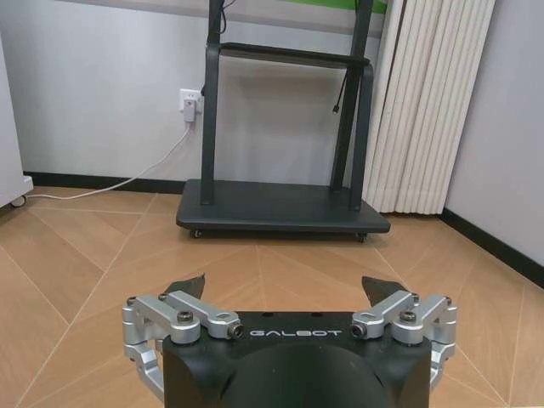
Q: How far back from the lens is the surface at (330, 132)? Give it in meters. Number only.
A: 1.42
Q: the depth at the surface at (122, 210)? Give it in meters. Number only.
A: 1.23
Q: Estimate depth: the surface at (118, 200). Give it in meters. Number only.
A: 1.32
